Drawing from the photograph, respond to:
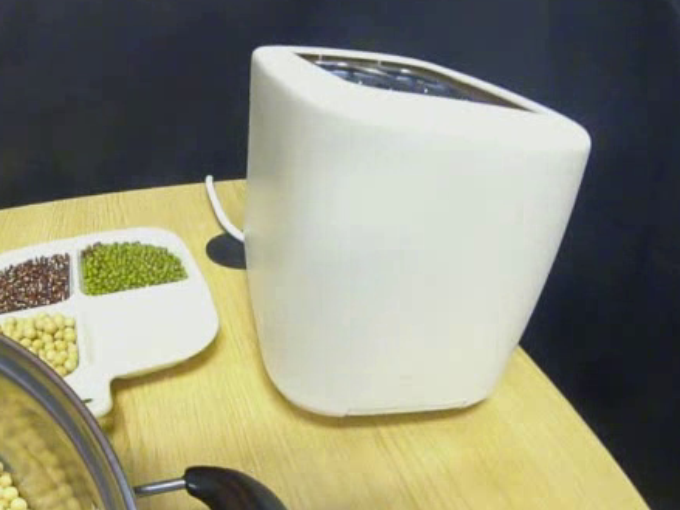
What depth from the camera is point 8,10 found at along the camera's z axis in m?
0.337

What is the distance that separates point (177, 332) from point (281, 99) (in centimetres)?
13.5

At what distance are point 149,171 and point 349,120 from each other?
397 millimetres

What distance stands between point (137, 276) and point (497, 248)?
20.5cm

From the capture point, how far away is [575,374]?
0.601m

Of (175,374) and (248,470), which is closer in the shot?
(248,470)

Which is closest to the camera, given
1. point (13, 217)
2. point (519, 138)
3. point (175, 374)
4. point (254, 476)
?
point (519, 138)

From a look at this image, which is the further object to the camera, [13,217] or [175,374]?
[13,217]

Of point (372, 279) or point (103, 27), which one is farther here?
point (103, 27)

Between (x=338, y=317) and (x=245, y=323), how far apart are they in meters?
0.104

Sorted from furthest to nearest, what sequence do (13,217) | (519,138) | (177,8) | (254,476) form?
1. (177,8)
2. (13,217)
3. (254,476)
4. (519,138)

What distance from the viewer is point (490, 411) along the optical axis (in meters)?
0.228

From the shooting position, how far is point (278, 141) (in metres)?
0.199

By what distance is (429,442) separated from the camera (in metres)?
0.206

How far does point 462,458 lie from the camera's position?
20.0 cm

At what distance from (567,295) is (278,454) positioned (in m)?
0.522

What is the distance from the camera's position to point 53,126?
1.362 ft

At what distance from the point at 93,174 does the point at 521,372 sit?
0.437 meters

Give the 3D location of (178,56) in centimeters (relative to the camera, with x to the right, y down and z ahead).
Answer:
(-14.4, -22.9, 44.2)

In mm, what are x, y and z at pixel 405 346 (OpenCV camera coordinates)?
(26, 38, 185)

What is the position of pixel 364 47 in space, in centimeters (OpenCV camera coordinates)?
(4.2, -26.1, 51.2)

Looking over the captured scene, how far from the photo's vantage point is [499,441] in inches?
8.32

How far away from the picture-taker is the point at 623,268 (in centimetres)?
53.3
